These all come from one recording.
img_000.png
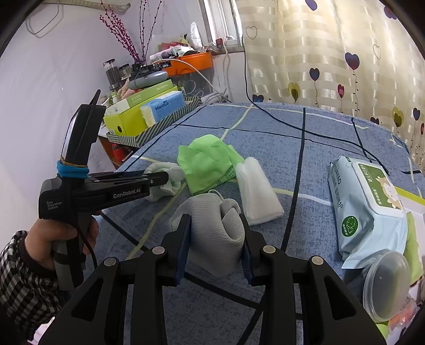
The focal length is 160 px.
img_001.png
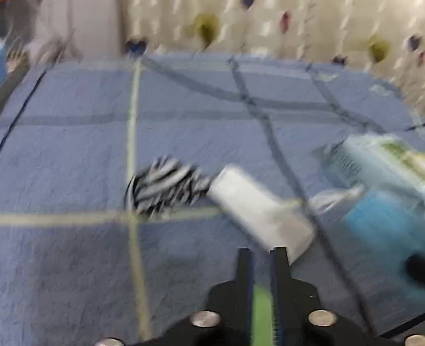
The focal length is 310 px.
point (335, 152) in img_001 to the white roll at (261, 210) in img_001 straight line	12.9 cm
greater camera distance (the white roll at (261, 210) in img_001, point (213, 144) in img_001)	Point (213, 144) in img_001
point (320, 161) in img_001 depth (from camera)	36.3 cm
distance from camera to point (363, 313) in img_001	21.3 cm
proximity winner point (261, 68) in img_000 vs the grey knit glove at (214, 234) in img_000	The grey knit glove at (214, 234) in img_000
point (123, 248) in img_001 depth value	24.0 cm
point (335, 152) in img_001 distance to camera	33.0 cm
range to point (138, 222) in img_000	21.9 cm
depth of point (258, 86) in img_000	50.7 cm
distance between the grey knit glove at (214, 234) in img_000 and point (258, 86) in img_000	57.5 cm
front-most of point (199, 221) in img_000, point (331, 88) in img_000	Point (199, 221) in img_000
